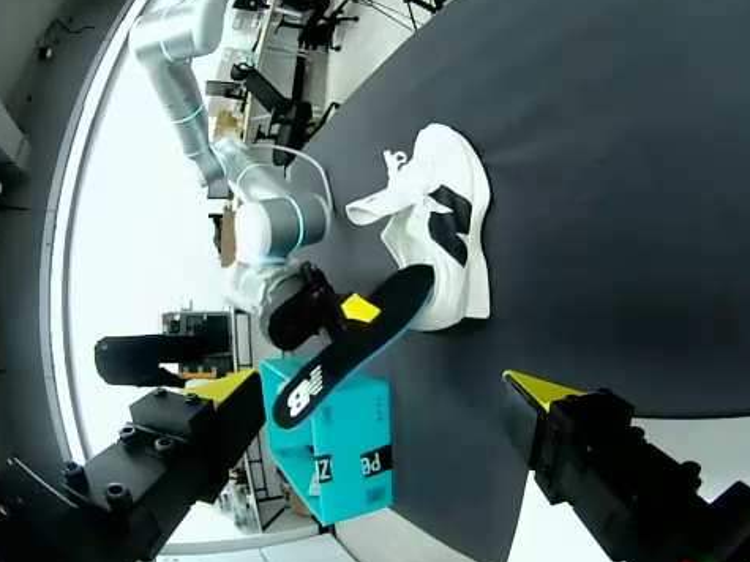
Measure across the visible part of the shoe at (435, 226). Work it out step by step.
True size ≈ 26.2 cm
Endpoints: (392, 151), (488, 317)
Size in pixels = √((488 - 392)² + (317 - 151)²) = 192 px
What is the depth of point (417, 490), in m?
0.492
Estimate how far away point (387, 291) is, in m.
0.420
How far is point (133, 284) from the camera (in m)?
2.570
